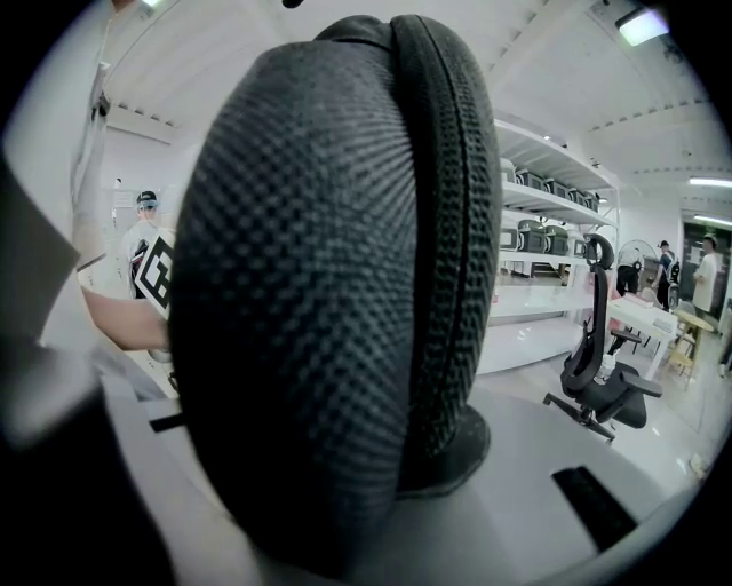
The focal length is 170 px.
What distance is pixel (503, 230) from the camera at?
approximately 0.997 metres
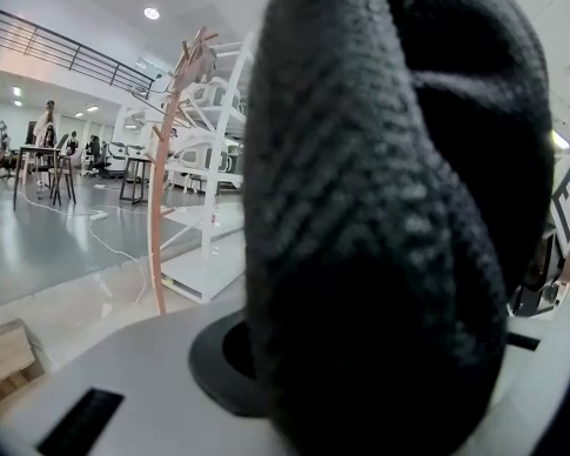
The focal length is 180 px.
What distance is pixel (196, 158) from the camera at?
approximately 1.118 metres
